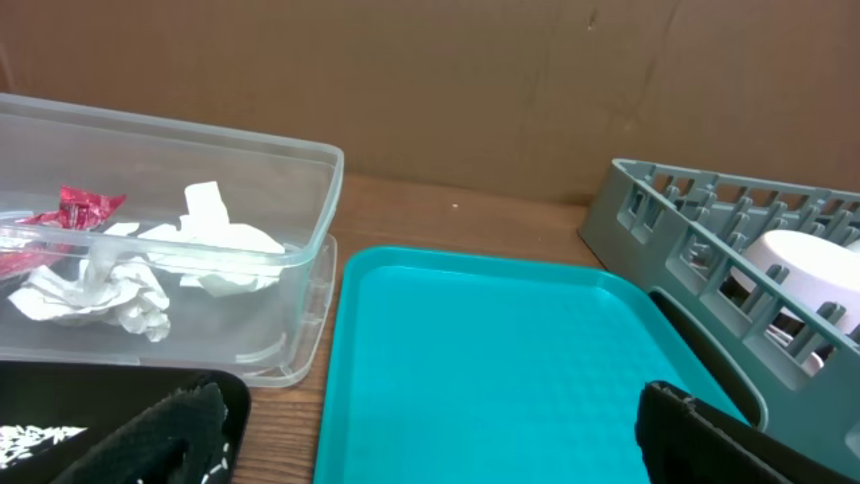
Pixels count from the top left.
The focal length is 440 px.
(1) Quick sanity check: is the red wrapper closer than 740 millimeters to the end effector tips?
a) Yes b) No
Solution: a)
